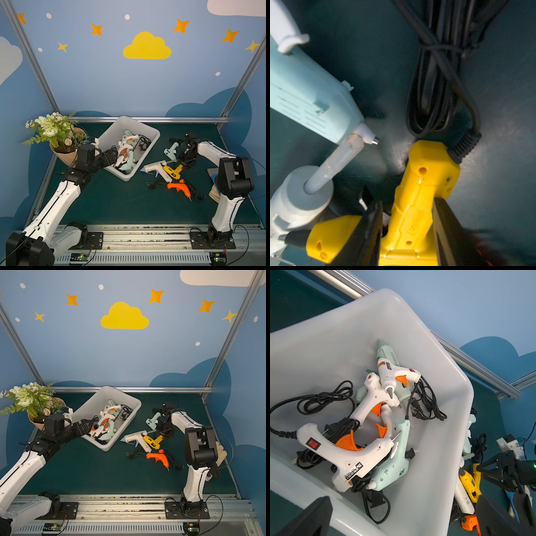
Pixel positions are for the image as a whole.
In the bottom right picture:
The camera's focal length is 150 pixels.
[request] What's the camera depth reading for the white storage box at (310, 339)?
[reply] 0.198 m
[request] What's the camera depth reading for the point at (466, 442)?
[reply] 0.446 m
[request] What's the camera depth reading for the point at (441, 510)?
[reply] 0.203 m
